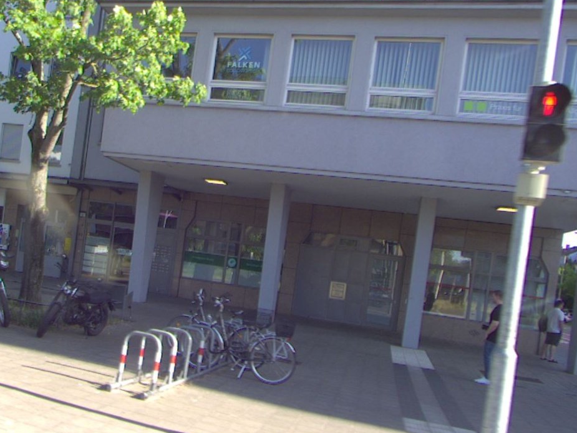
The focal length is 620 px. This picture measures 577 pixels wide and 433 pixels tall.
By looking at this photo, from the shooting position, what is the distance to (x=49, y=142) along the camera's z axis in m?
12.7

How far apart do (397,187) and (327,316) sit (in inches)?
280

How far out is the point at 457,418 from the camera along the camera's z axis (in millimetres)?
9059

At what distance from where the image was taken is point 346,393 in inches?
377

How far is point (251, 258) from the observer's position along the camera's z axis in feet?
89.3

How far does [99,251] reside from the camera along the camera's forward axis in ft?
78.5

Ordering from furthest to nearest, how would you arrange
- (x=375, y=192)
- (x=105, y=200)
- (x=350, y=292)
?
(x=105, y=200) > (x=350, y=292) > (x=375, y=192)

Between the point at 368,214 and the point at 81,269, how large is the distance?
37.2 feet

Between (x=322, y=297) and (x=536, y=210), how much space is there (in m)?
17.3

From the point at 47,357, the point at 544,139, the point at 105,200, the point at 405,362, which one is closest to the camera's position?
the point at 544,139

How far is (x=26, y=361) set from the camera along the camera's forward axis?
732cm

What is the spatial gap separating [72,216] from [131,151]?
8842 mm

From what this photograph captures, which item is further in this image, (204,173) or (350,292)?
(350,292)

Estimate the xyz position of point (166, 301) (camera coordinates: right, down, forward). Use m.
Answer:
(-4.19, 2.80, 20.75)

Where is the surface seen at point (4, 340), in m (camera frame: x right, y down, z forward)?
(-4.33, 1.80, 8.75)

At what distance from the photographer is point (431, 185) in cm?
1557

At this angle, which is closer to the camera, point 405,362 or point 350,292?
point 405,362

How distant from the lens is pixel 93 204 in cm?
2454

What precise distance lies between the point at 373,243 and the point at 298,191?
715 centimetres

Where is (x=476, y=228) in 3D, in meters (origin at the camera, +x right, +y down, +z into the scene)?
(6.09, 0.45, 21.90)

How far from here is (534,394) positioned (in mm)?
12680

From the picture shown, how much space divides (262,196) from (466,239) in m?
6.88

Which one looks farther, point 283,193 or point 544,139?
point 283,193
